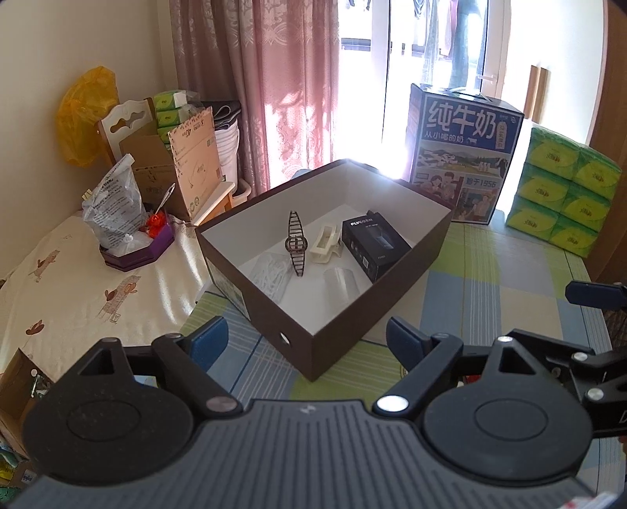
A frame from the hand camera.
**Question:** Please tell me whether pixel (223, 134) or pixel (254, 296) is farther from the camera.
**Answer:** pixel (223, 134)

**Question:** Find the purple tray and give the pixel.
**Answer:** (133, 251)

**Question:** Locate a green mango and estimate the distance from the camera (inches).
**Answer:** Green mango not found.

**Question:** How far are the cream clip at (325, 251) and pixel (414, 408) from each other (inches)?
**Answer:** 17.9

